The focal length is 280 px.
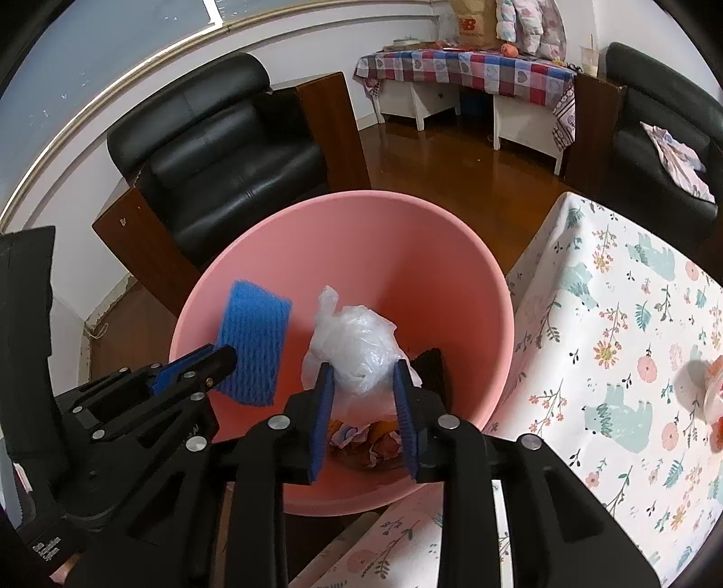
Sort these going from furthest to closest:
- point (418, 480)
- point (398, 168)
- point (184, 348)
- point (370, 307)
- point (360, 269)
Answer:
point (398, 168) → point (370, 307) → point (360, 269) → point (184, 348) → point (418, 480)

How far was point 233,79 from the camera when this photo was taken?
85.2cm

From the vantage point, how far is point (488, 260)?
14.8 cm

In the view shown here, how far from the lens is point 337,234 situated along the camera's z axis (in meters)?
0.24

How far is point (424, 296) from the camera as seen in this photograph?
10.21 inches

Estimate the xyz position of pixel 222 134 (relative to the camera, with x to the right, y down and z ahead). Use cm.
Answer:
(-59.6, -69.4, 92.3)

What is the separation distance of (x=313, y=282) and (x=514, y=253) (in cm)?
78.1

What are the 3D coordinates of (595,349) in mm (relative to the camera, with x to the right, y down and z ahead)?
(155, 34, 135)

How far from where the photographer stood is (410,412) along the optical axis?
8.4 centimetres

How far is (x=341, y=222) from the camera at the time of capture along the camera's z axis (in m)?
0.23

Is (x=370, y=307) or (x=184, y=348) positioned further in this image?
(x=370, y=307)

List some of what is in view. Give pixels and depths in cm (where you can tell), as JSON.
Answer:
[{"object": "blue foam net", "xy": [255, 343]}, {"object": "pink bin", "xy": [361, 194], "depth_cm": 21.4}, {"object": "knotted white plastic bag", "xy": [353, 348], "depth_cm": 12.0}, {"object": "floral-cloth table", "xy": [609, 339]}, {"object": "crumpled orange-and-pink wrapper", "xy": [713, 388]}]

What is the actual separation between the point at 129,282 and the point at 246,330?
5.521 feet

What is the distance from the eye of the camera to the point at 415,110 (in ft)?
4.55

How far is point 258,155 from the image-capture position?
86.3 cm

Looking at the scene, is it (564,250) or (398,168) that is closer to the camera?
(564,250)

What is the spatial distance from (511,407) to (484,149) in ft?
4.90

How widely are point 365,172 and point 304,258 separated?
873 millimetres
